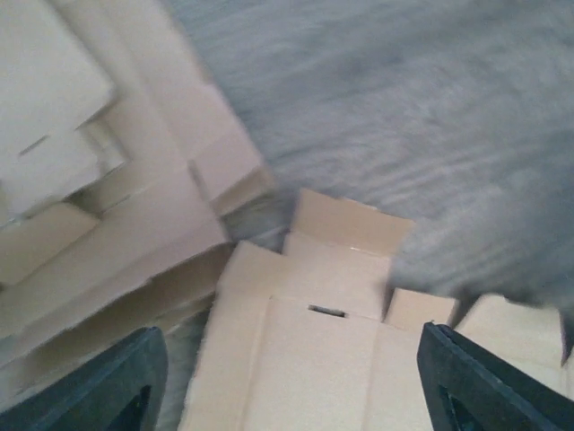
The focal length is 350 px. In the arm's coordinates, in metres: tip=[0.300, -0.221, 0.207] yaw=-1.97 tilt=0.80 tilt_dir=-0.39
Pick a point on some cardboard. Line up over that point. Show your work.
Cardboard: at (300, 355)
Going straight down, the gripper lands at: (296, 350)
Error right in the image ≈ 0.003 m
Error up in the image ≈ -0.004 m
Image right, in the arm's axes = (cos(yaw), sin(yaw)) = (cos(-1.97), sin(-1.97)) = (-0.389, -0.921)
Image up, in the arm's axes = (-sin(yaw), cos(yaw)) = (0.921, -0.389)
Move = error right × image right + error up × image up = 0.003 × (-0.389, -0.921) + (-0.004) × (0.921, -0.389) = (-0.005, -0.001) m
New position = tip + move = (0.300, -0.221) + (-0.005, -0.001) = (0.295, -0.222) m
Length of the move = √((-0.005)² + (-0.001)²) = 0.005 m
Lined up before the move (within 0.02 m)? 0.005 < 0.02, so yes
